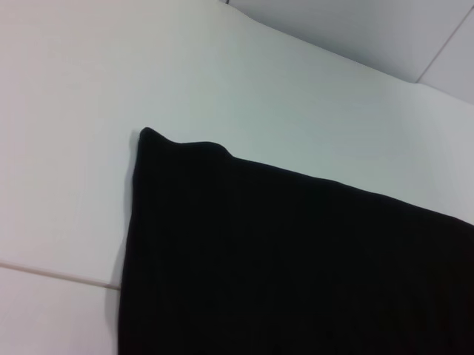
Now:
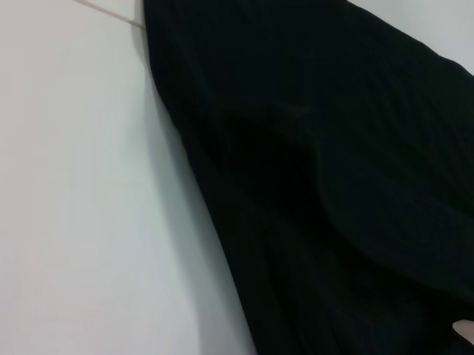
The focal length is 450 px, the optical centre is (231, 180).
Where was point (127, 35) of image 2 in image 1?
[99, 304]
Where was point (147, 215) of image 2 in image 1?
out of view
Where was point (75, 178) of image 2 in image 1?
out of view
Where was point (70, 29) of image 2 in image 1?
[38, 315]
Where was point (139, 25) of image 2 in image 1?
[116, 288]
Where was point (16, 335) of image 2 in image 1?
out of view
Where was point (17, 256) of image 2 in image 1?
out of view
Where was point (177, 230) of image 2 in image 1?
out of view
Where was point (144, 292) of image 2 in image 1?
out of view
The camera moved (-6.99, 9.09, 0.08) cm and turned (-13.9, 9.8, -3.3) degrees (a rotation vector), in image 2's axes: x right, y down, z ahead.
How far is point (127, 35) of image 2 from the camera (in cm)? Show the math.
In image 1: (99, 304)
Lens distortion: small
Corrected for the turn = (99, 304) rotated by (13.9, -9.8, 3.3) degrees = (12, 186)
Shift in y = 186 - 35 = 151 px
Pixels from centre = 186 - 180 = 6 px
Depth = (focal length × move down - pixels from centre × move ahead) / shift = (450 × 9.09 - 6 × 0.08) / 151 = (4090.5 - 0.48) / 151 = 4090.02 / 151 = 27.1 cm
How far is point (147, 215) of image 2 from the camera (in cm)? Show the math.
In image 1: out of view, so can't triangulate
Depth ≈ 21.3 cm
